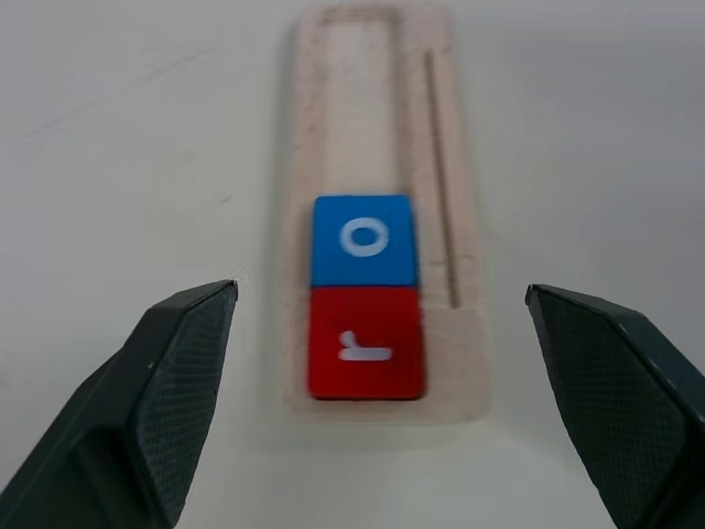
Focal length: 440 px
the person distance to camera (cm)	not found
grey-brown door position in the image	can't see any grey-brown door
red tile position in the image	364,345
